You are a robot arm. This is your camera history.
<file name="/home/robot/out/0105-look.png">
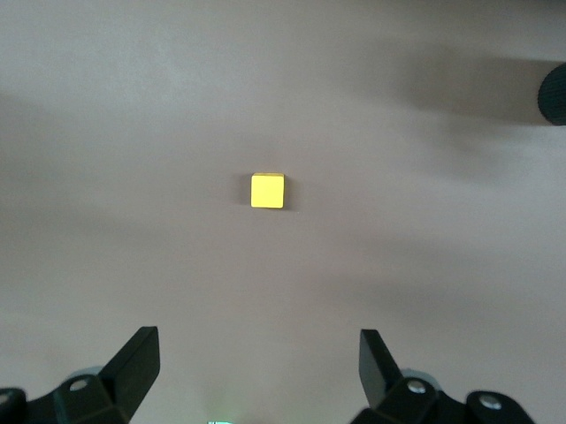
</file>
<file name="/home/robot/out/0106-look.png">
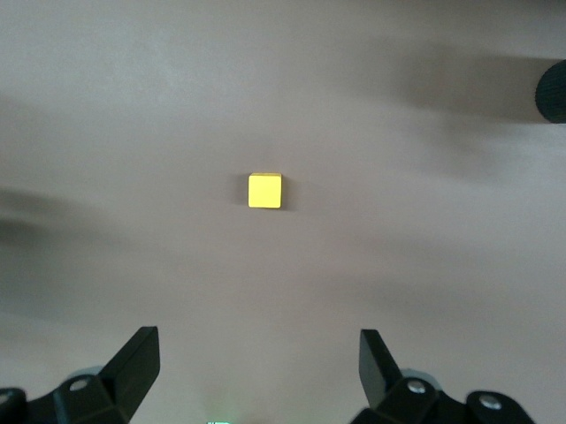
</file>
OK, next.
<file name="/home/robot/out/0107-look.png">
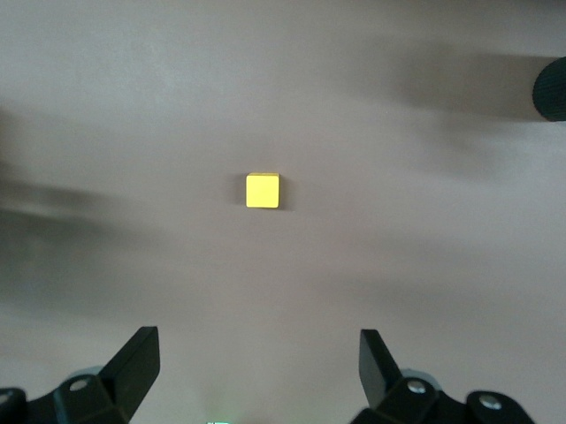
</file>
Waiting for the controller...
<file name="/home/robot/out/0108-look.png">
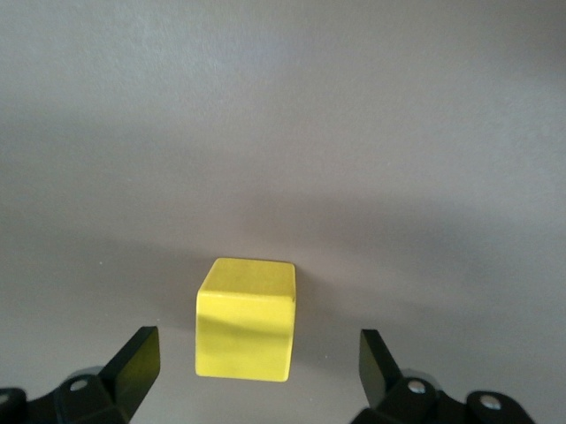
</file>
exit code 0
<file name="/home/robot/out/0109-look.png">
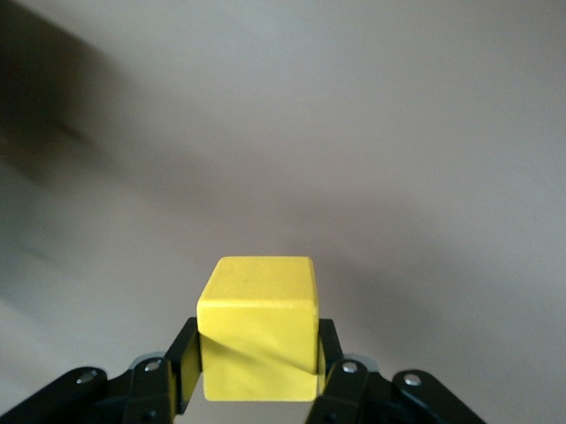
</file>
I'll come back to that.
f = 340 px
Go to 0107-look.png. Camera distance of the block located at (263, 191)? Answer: 529 millimeters.
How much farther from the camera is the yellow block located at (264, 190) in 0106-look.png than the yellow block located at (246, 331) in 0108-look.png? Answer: 356 millimeters.
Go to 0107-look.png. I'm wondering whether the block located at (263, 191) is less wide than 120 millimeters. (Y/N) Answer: Y.
